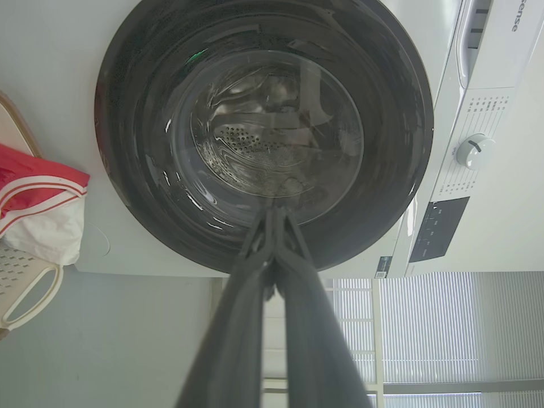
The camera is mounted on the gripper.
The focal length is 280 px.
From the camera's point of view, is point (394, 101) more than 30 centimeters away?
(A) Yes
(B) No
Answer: A
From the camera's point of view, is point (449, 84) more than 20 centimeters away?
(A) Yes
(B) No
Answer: A
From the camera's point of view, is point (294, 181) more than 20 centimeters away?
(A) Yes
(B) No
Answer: A
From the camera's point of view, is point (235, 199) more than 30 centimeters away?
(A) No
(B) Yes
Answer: B
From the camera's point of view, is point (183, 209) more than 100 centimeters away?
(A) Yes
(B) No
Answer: B
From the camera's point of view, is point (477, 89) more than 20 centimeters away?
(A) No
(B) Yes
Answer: B
